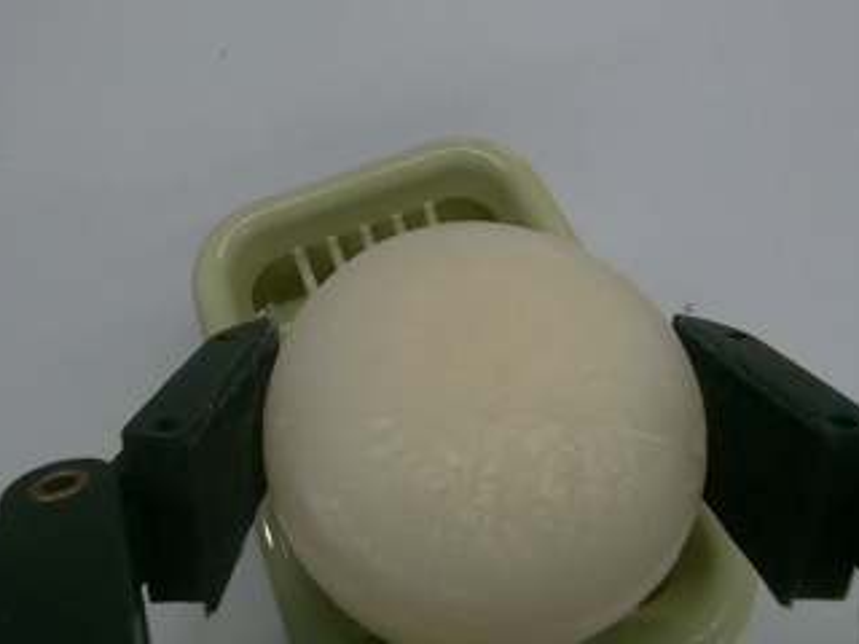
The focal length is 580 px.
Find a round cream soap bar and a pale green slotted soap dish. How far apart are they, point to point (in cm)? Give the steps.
Round cream soap bar: at (487, 425), depth ≈ 7.4 cm
Pale green slotted soap dish: at (272, 250), depth ≈ 14.0 cm
Offset in the image plane ≈ 5.3 cm
Depth offset = 14.0 - 7.4 = 6.6 cm
Distance = √(offset in the image plane² + depth offset²) = √(5.3² + 6.6²) = 8.5 cm
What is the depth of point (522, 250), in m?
0.087
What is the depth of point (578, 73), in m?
0.192
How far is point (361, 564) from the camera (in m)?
0.069
